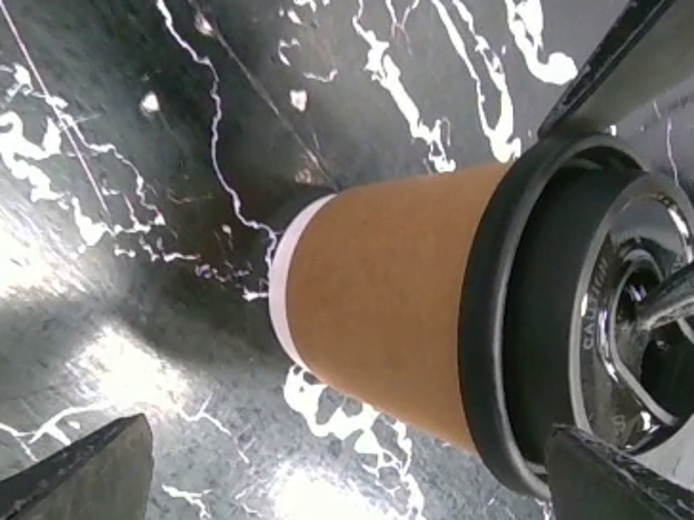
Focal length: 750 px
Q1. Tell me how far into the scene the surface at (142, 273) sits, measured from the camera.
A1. It's 20.1 centimeters away.

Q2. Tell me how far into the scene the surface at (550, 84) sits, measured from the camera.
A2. It's 31.7 centimeters away.

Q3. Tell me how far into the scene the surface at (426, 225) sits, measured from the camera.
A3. It's 17.8 centimeters away.

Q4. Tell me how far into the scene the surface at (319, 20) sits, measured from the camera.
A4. It's 23.5 centimeters away.

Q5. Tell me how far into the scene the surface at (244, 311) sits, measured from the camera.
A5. It's 22.3 centimeters away.

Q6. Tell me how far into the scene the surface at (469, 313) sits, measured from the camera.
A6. It's 15.4 centimeters away.

